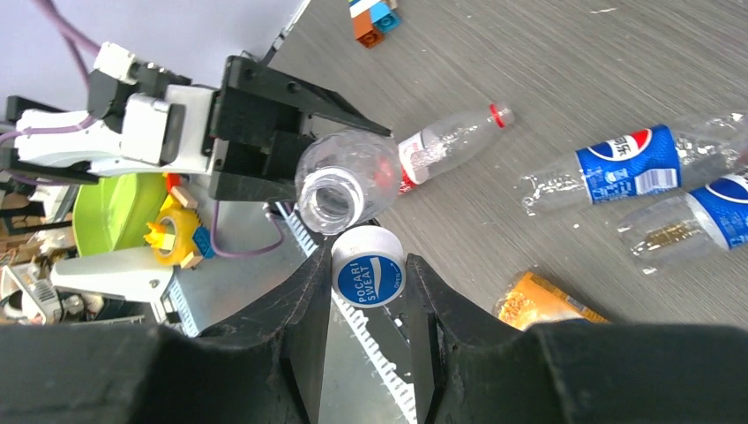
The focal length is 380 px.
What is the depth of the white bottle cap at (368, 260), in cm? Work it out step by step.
Real size ≈ 3.1 cm
Endpoints: (368, 225), (368, 307)
Apparent size = 307 - 225 = 82 px
Distance = focal length · real size / apparent size = 380 · 3.1 / 82 = 14.4 cm
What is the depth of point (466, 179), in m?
0.494
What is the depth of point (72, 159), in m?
0.456
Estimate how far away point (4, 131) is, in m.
0.440
